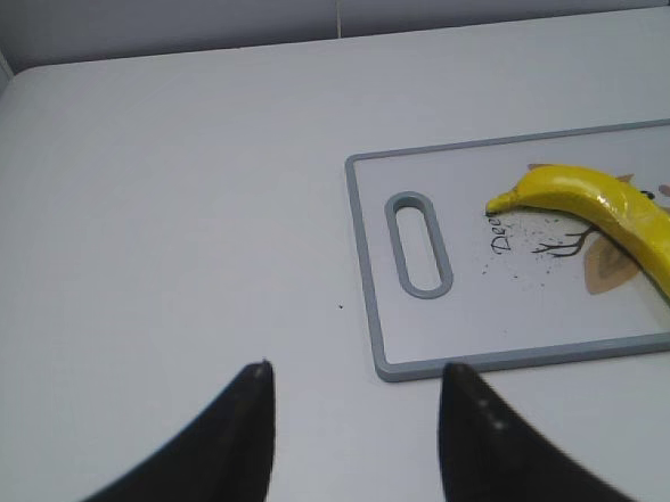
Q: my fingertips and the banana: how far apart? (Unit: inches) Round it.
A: Estimated at 14 in.
